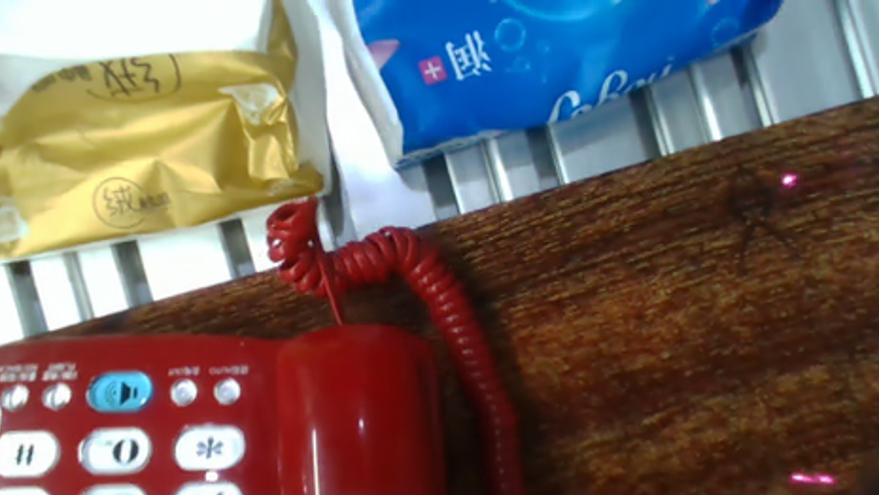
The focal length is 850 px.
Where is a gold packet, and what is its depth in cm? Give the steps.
Location: (142, 144)
Edges: (88, 65), (131, 233)
Apparent span = sqrt((131 - 88)**2 + (233 - 65)**2) = 173 px
True span ~ 5.7 cm
Depth = focal length * true span / apparent span = 850 * 5.7 / 173 = 28.0 cm
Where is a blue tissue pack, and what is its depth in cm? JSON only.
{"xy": [496, 65], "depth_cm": 28.0}
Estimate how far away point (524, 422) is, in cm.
31.3
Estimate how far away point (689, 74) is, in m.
0.317
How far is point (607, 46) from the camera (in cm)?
27.9
